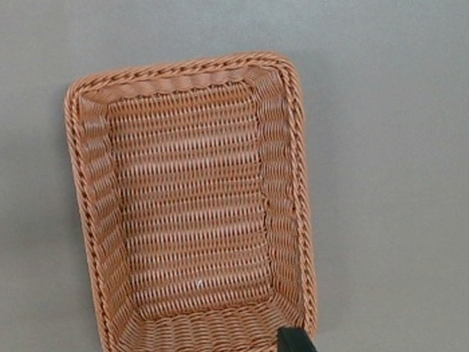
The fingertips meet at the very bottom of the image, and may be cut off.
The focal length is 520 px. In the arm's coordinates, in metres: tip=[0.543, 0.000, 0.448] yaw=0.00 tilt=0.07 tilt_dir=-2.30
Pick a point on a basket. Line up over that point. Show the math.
Basket: at (188, 157)
Where the gripper would land: (164, 137)
Offset right in the image ~ 0.027 m
Offset up in the image ~ -0.023 m
Image right, in the arm's axes = (cos(yaw), sin(yaw)) = (cos(0.00), sin(0.00)) = (1.000, 0.000)
Image up, in the arm's axes = (-sin(yaw), cos(yaw)) = (0.000, 1.000)
Move = offset right * image right + offset up * image up = 0.027 * (1.000, 0.000) + (-0.023) * (0.000, 1.000) = (0.027, -0.023) m
Target = tip + move = (0.543, 0.000) + (0.027, -0.023) = (0.570, -0.023) m
Distance to move = sqrt(0.027**2 + (-0.023)**2) = 0.035 m
Lined up before moving (within 0.02 m)? 0.035 >= 0.02, so no
